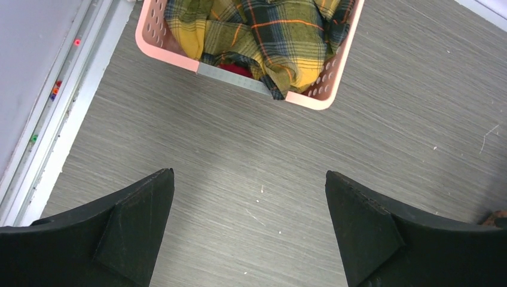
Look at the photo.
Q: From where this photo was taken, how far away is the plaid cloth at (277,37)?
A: About 25.5 cm.
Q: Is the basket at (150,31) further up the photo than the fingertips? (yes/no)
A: Yes.
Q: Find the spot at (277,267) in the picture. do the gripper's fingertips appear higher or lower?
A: Higher.
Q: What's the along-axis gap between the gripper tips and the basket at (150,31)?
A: About 17.2 cm.
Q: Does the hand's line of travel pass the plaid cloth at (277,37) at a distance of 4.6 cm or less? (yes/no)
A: Yes.
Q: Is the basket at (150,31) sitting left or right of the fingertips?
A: Left.
